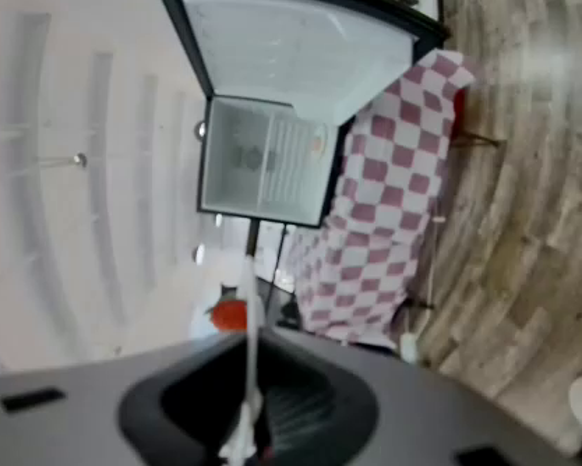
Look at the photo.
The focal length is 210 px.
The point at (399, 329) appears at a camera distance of 1125 millimetres.
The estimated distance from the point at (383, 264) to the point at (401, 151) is 372 millimetres.
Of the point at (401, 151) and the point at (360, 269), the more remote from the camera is the point at (360, 269).
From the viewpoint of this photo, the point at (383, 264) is 722 millimetres away.
